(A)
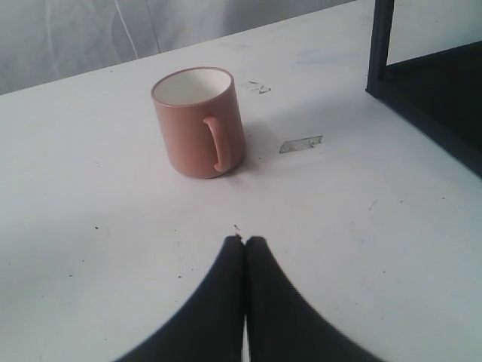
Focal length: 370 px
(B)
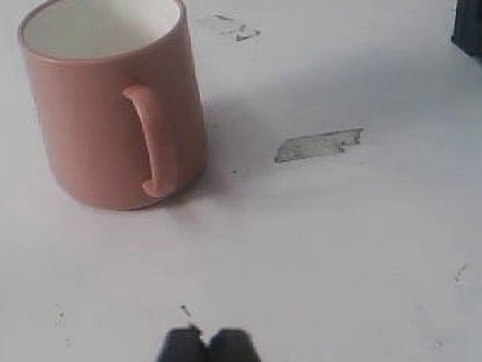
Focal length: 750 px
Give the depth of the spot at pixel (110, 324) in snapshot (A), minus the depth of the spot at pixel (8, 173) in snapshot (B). -15.1 cm.
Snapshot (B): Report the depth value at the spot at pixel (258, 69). 48.7 cm.
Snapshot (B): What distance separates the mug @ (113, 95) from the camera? 33.1 cm.
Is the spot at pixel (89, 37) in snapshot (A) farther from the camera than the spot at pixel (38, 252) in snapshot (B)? Yep.
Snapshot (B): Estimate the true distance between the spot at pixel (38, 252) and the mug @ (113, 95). 8.7 cm.
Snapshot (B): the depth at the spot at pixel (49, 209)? 38.3 cm.
